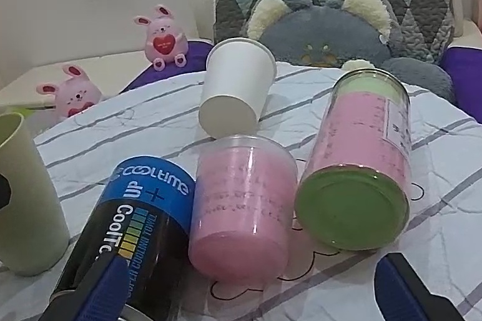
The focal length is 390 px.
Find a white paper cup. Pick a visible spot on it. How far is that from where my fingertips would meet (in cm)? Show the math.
Where the fingertips would meet: at (253, 263), depth ≈ 12.9 cm
White paper cup: at (235, 92), depth ≈ 32.6 cm
Forward = object depth − fingertip depth = 32.6 − 12.9 = 19.7 cm
Right of the fingertips ≈ -1.4 cm
Down from the fingertips ≈ -9.2 cm
Distance = √(forward² + right² + down²) = √(19.7² + (-1.4)² + (-9.2)²) = 21.8 cm
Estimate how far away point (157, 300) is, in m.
0.174
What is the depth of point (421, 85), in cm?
74.5
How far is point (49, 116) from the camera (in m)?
1.141
